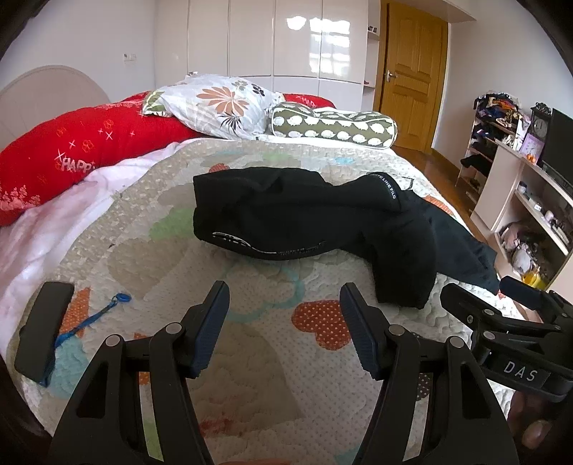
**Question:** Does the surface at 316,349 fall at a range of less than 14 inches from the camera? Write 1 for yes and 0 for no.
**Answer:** 1

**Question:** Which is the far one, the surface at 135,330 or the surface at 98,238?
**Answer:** surface at 98,238

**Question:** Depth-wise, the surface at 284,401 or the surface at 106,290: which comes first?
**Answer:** surface at 284,401

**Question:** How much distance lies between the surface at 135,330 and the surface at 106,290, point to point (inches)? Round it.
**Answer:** 3

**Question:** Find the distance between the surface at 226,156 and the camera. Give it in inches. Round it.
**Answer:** 20

